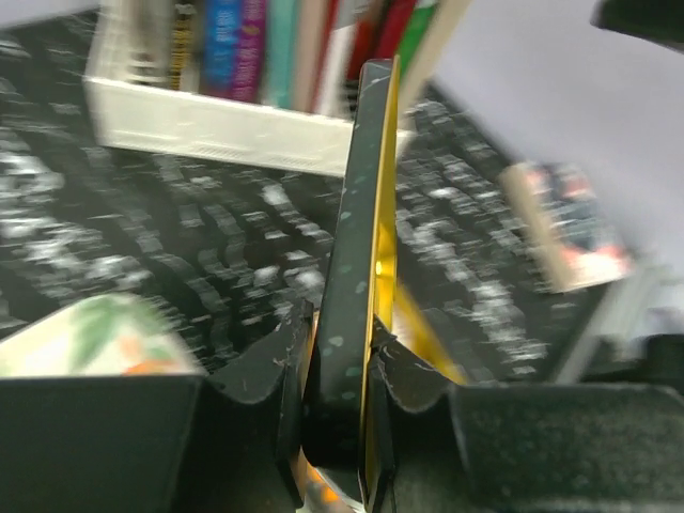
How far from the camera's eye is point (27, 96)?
1.438 ft

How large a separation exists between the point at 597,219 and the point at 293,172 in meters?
0.482

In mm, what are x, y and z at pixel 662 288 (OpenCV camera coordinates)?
(505, 44, 653)

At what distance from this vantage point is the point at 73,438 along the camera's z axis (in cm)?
3.1

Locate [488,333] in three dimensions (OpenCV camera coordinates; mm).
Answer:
(177, 90, 507)

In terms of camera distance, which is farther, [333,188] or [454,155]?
[454,155]

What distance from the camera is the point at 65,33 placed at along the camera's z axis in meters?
0.490

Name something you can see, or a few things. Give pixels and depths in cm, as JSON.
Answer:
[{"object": "lid", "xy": [359, 214], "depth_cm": 12.2}]

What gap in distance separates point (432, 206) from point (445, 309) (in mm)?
148

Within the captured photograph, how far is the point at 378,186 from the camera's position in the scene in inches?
5.02

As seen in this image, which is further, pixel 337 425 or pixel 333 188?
pixel 333 188

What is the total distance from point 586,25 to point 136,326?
66.6 cm

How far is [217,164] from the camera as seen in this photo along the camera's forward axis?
1.579ft

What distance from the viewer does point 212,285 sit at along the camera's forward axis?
417 mm

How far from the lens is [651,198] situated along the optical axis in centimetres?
62.3

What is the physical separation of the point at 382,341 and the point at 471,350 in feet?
1.367

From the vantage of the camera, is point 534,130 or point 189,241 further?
point 534,130

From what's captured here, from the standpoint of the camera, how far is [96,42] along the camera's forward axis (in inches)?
19.66
